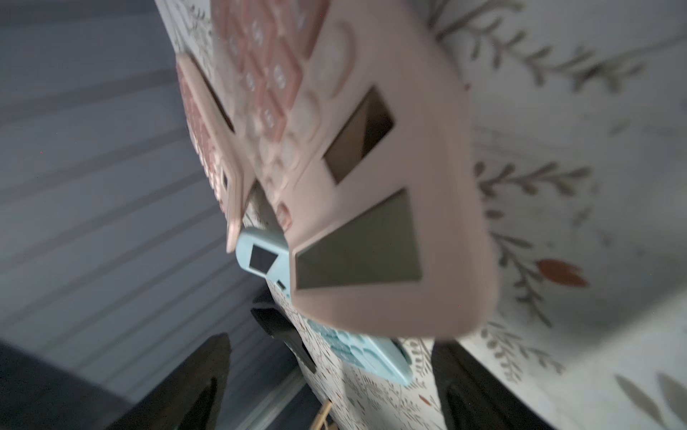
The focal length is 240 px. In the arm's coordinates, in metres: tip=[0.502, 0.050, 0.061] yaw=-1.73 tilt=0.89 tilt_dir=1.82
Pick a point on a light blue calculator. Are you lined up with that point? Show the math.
Light blue calculator: pixel (370, 353)
Going straight down, the gripper lands at: (409, 272)
Error right in the picture: about 0.001 m
Error up in the picture: about -0.072 m
Picture right, in the arm's axes = (cos(yaw), sin(yaw)) = (cos(-1.73), sin(-1.73)) = (-0.159, -0.987)
Picture up, in the arm's axes = (-sin(yaw), cos(yaw)) = (0.987, -0.159)
Move = error right * picture right + error up * picture up = 0.001 * (-0.159, -0.987) + (-0.072) * (0.987, -0.159) = (-0.071, 0.010) m
Goal = tip + move = (0.502, 0.050) + (-0.071, 0.010) = (0.431, 0.060) m
Length of the move = sqrt((-0.071)^2 + 0.010^2) = 0.072 m
Lined up (within 0.02 m)? 0.072 >= 0.02, so no
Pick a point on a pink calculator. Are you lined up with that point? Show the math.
Pink calculator: pixel (230, 173)
Going straight down, the gripper lands at: (409, 272)
Error right in the picture: about -0.136 m
Error up in the picture: about -0.005 m (measured parallel to the ground, though from here the point appears above the landing spot)
Picture right, in the arm's axes = (cos(yaw), sin(yaw)) = (cos(-1.73), sin(-1.73)) = (-0.159, -0.987)
Picture up, in the arm's axes = (-sin(yaw), cos(yaw)) = (0.987, -0.159)
Move = error right * picture right + error up * picture up = -0.136 * (-0.159, -0.987) + (-0.005) * (0.987, -0.159) = (0.017, 0.135) m
Goal = tip + move = (0.502, 0.050) + (0.017, 0.135) = (0.519, 0.185) m
Length of the move = sqrt(0.017^2 + 0.135^2) = 0.136 m
Lined up (within 0.02 m)? 0.136 >= 0.02, so no
